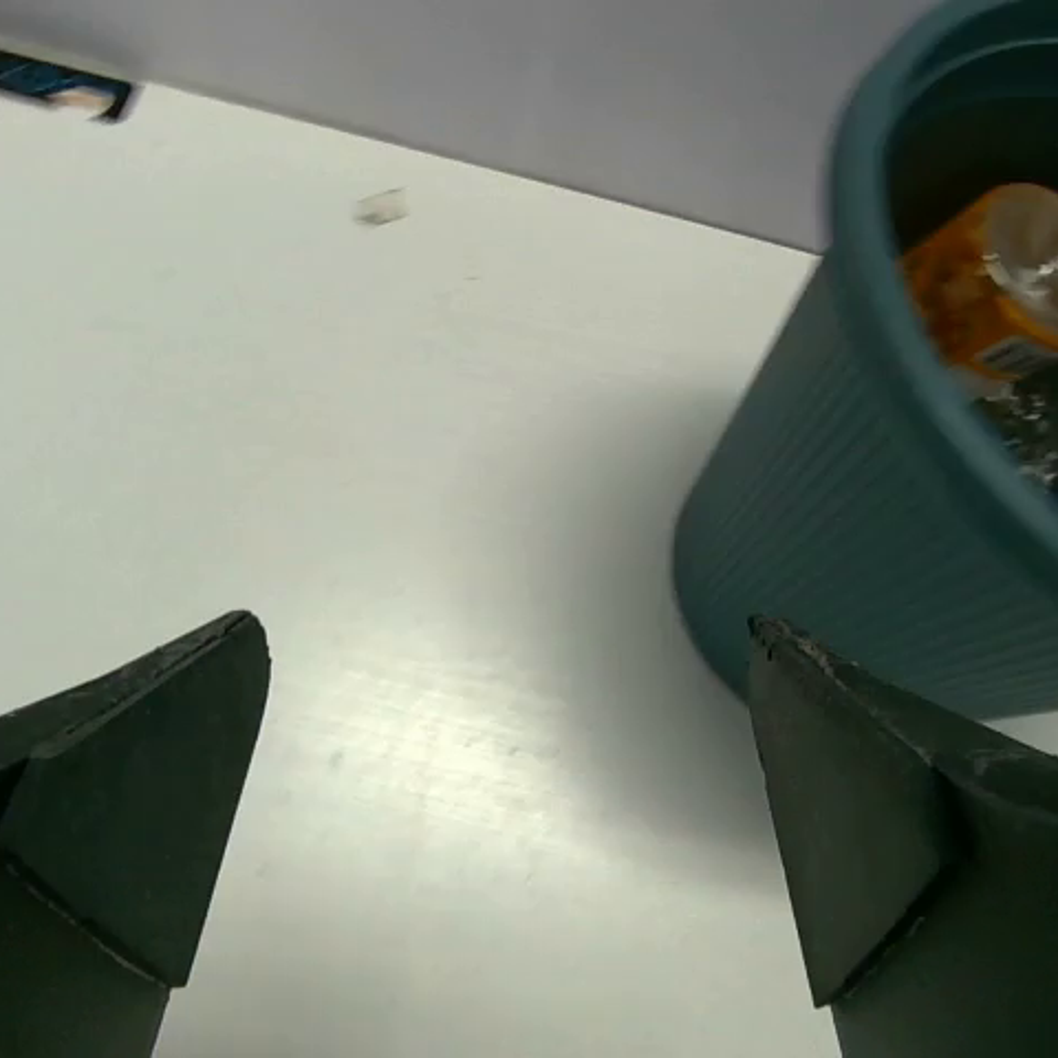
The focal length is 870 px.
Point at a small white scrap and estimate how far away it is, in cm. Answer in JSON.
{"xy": [386, 208], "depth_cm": 49.4}
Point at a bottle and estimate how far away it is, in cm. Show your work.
Position in the image: (1015, 285)
Edges: (975, 202), (1054, 361)
Apparent span = √((1054 - 975)² + (361 - 202)²) = 178 px
Physical span ≈ 6.2 cm
Depth = focal length · physical span / apparent span = 870 · 6.2 / 178 = 30.3 cm
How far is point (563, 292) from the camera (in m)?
0.492
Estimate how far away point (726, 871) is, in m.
0.386
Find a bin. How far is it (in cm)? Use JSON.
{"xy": [856, 508], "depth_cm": 25.2}
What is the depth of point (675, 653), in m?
0.421
